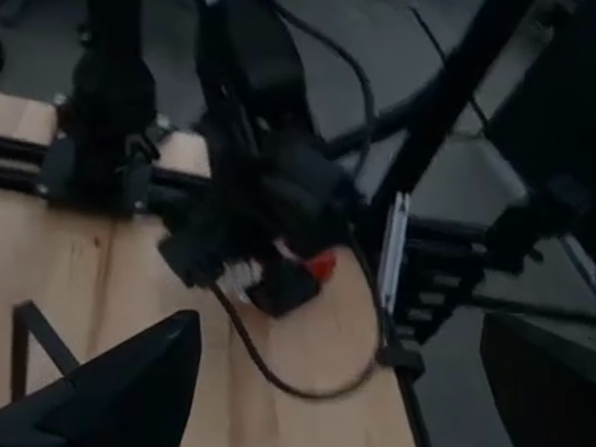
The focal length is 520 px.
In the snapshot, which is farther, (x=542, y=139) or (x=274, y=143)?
(x=542, y=139)

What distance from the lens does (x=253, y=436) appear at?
1.564 ft

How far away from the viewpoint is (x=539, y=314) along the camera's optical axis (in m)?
2.163

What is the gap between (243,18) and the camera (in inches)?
15.00

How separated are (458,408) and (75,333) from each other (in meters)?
1.473

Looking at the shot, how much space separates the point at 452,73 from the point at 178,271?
353 mm

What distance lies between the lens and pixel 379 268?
68.1cm

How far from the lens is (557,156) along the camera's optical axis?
2.661m

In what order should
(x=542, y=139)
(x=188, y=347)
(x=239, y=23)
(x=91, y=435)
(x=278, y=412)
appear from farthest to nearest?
1. (x=542, y=139)
2. (x=278, y=412)
3. (x=239, y=23)
4. (x=188, y=347)
5. (x=91, y=435)

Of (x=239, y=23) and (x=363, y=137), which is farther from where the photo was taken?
(x=363, y=137)

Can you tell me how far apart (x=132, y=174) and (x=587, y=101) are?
2550mm

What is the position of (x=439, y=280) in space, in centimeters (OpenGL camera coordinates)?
(21.4, -8.7, -77.4)

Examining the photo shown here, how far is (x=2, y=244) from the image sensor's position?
0.538 m

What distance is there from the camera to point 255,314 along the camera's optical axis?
22.99 inches

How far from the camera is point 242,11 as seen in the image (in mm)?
381

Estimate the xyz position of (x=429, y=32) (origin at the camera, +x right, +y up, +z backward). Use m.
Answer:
(0.953, 1.374, -3.770)

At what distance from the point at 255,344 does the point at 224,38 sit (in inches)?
12.54

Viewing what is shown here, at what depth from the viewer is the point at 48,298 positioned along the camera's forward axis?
0.509m

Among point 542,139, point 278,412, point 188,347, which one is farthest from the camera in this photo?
point 542,139

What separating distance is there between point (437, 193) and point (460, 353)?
35.49 inches

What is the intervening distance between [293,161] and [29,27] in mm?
2548

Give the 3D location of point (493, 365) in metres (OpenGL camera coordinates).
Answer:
(0.039, -0.028, -0.101)

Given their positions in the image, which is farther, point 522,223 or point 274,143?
point 522,223
